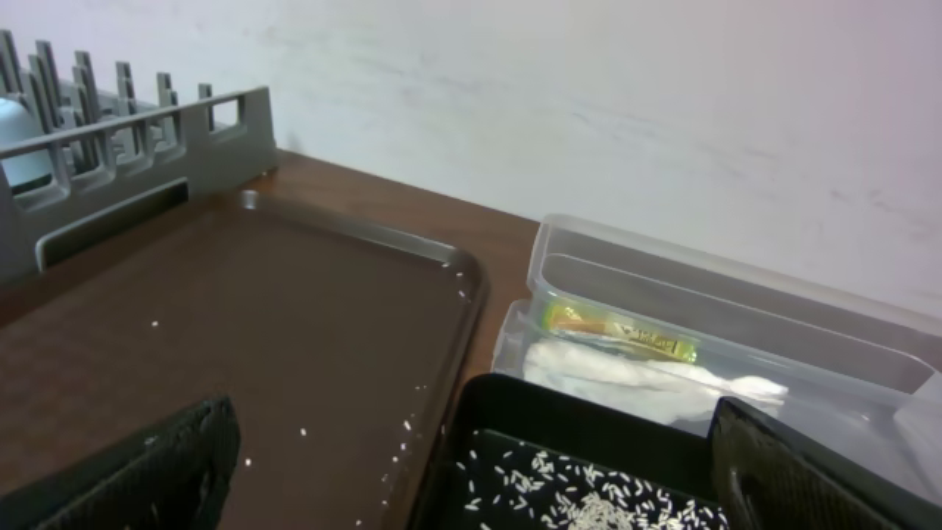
If the end effector travels 12 centimeters straight along where it's pointed, does it stop short of the dark brown tray at x=262, y=301? Yes
Looking at the gripper, is the dark brown tray at x=262, y=301 off to its left or its right? left
